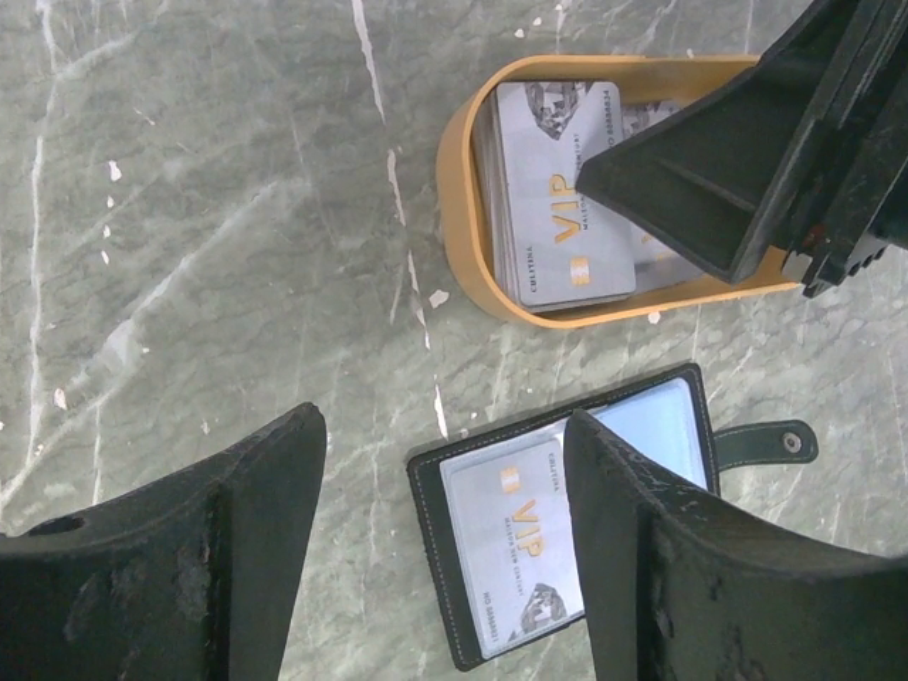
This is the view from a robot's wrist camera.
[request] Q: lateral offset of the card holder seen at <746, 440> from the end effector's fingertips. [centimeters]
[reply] The left/right displacement of the card holder seen at <746, 440> relative to the tool tip is 15.1 centimeters to the right.
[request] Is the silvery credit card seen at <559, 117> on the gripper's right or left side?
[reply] The lateral correction needed for the silvery credit card seen at <559, 117> is to the right.
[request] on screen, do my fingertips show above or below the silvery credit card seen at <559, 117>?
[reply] In the photo, the fingertips are below the silvery credit card seen at <559, 117>.
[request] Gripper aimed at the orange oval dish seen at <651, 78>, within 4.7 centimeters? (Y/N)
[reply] N
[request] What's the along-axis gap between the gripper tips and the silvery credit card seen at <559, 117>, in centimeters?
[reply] For the fingertips to be even with the silvery credit card seen at <559, 117>, the arm must advance 14.1 centimeters.
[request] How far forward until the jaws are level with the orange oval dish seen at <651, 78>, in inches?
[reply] Along the gripper's pointing direction, the orange oval dish seen at <651, 78> lies ahead of the fingertips by 6.8 inches.
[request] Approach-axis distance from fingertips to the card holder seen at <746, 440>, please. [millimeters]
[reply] The card holder seen at <746, 440> lies ahead of the gripper tips, along the gripper axis, by 83 millimeters.
